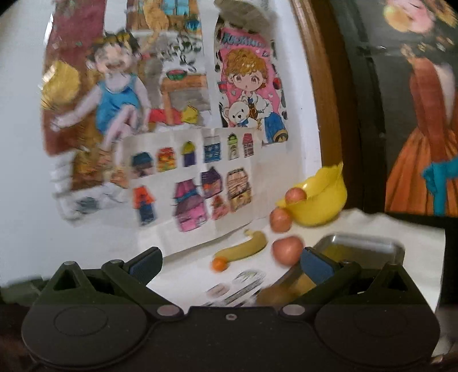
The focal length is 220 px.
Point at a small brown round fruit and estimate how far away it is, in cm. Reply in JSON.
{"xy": [280, 220], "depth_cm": 54.9}
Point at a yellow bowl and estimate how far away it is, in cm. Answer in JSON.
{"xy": [323, 199], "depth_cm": 48.2}
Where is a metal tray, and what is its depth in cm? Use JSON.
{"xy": [371, 252], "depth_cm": 37.7}
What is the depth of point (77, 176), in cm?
31.7
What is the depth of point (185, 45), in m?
0.40
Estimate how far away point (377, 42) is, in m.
0.52
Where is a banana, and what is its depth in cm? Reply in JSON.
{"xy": [245, 249], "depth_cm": 46.4}
